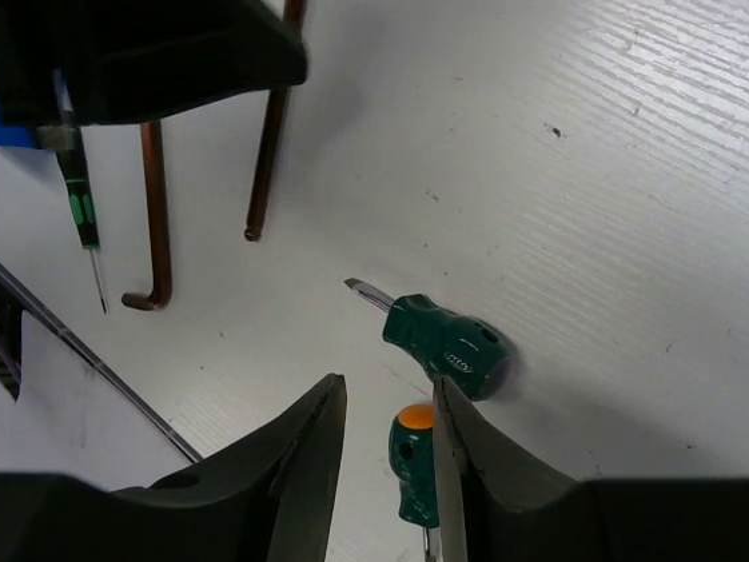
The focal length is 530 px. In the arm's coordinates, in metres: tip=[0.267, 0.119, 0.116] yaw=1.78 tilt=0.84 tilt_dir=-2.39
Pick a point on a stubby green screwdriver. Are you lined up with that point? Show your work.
Stubby green screwdriver: pixel (453, 346)
Spot straight below the gripper: (512, 326)
Error right in the picture ≈ -0.017 m
Error up in the picture ≈ -0.007 m
Picture right, in the arm's axes = (cos(yaw), sin(yaw)) = (cos(1.78), sin(1.78)) = (-0.208, 0.978)
Picture up, in the arm's axes = (-sin(yaw), cos(yaw)) = (-0.978, -0.208)
Move = error right × picture right + error up × picture up = -0.017 × (-0.208, 0.978) + (-0.007) × (-0.978, -0.208) = (0.010, -0.015) m
New position = tip + move = (0.267, 0.119) + (0.010, -0.015) = (0.277, 0.104) m
Length of the move = √(0.010² + (-0.015)²) = 0.018 m
Lined up (within 0.02 m)? 0.018 < 0.02, so yes
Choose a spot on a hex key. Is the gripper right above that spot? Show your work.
Hex key: pixel (159, 239)
Spot straight below the gripper: (512, 326)
Error right in the picture ≈ -0.244 m
Error up in the picture ≈ 0.034 m
Picture right, in the arm's axes = (cos(yaw), sin(yaw)) = (cos(1.78), sin(1.78)) = (-0.208, 0.978)
Picture up, in the arm's axes = (-sin(yaw), cos(yaw)) = (-0.978, -0.208)
Move = error right × picture right + error up × picture up = -0.244 × (-0.208, 0.978) + 0.034 × (-0.978, -0.208) = (0.017, -0.246) m
New position = tip + move = (0.267, 0.119) + (0.017, -0.246) = (0.284, -0.127) m
Length of the move = √(0.017² + (-0.246)²) = 0.247 m
Lined up (within 0.02 m)? 0.247 ≥ 0.02, so no
